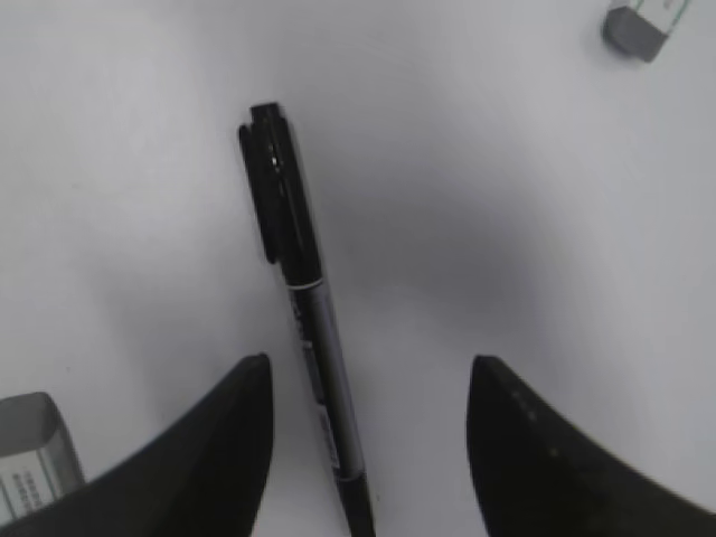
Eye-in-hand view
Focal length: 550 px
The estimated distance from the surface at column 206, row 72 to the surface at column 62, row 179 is 4.6 centimetres.
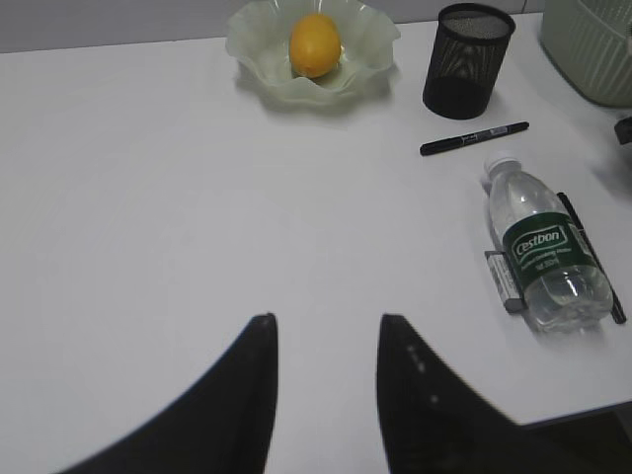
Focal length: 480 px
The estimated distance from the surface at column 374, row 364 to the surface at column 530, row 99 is 40.9 centimetres.
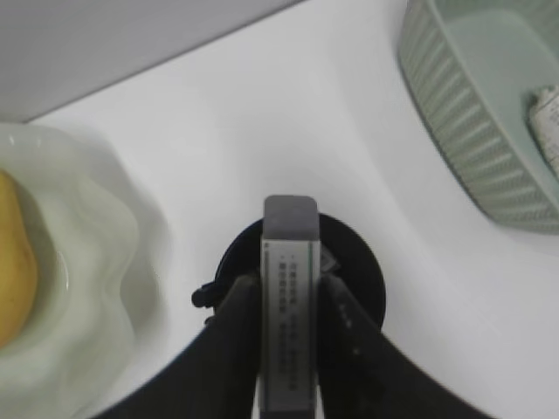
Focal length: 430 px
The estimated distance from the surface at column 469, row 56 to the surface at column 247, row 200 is 21.4 centimetres.
